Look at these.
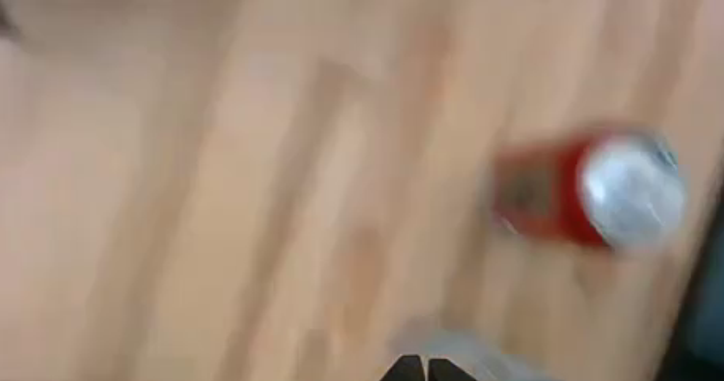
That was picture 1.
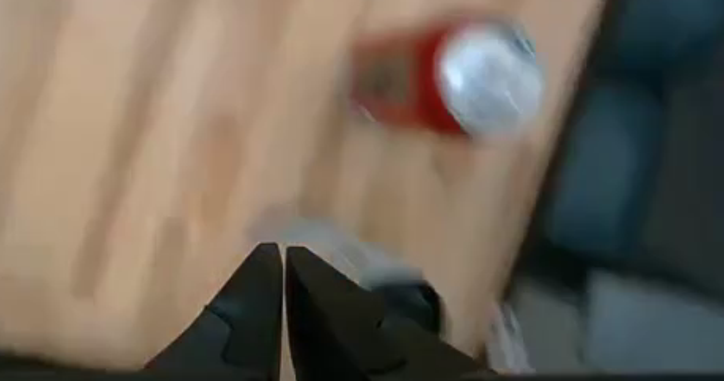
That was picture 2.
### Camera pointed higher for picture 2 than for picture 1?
No

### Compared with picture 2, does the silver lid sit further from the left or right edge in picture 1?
Left

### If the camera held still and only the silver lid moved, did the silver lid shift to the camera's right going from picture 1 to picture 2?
No

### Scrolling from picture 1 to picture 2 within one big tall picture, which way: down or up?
Down

